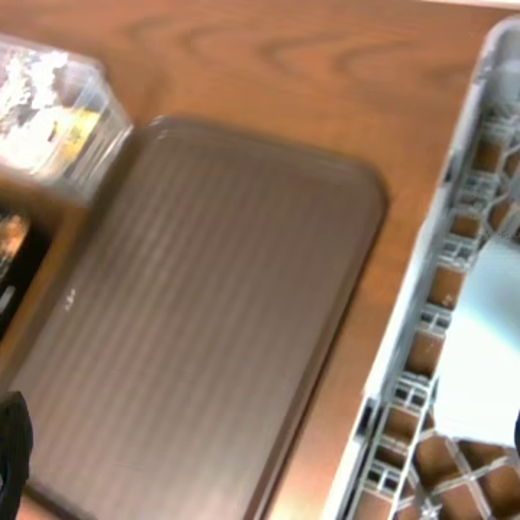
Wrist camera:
How much approach distance remains between the fingertips and the brown tray @ (165, 377), in inches? No need to be exact. Don't use digits.

Eleven inches

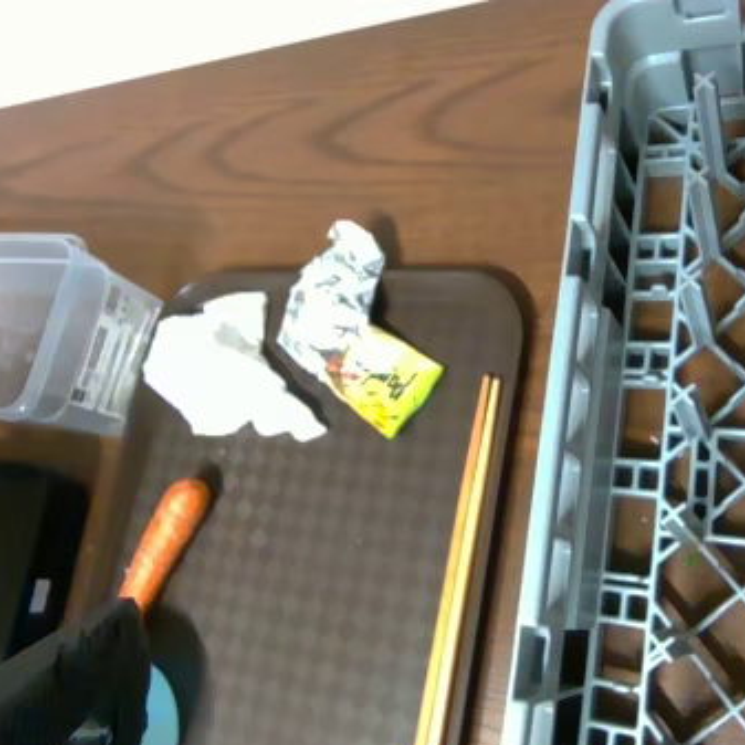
How much approach distance remains between the fingertips and the carrot @ (182, 509), in inches? No need to be exact. Don't use digits.

Thirteen inches

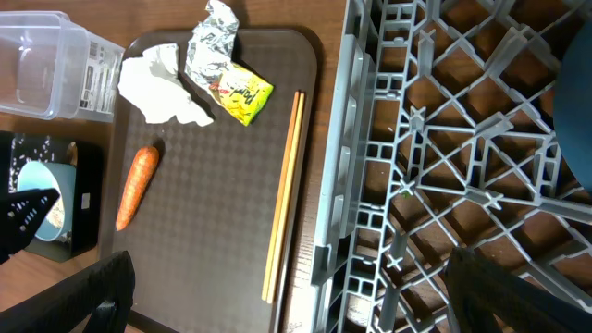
How much approach distance remains between the fingertips and the brown tray @ (194, 239), in inches? No need to be exact. Don't use digits.

Nine inches

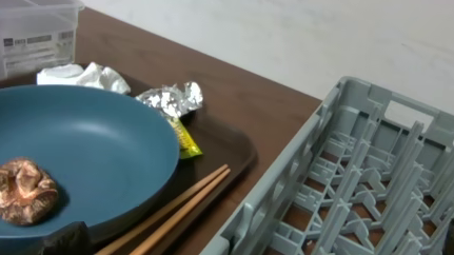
How much approach distance remains between the fingertips and the brown tray @ (228, 148), in inches? No need to be exact. Don't use digits.

Twelve inches

